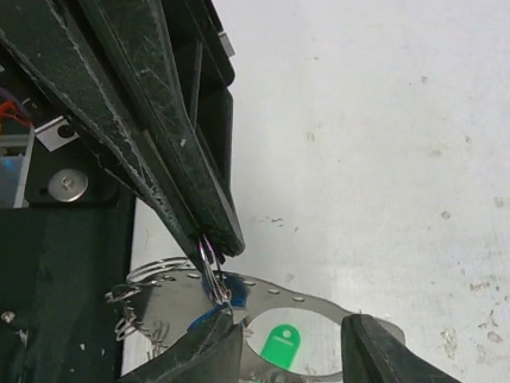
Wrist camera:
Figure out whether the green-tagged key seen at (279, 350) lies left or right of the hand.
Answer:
Left.
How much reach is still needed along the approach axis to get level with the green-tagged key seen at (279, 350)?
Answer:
3.9 inches.
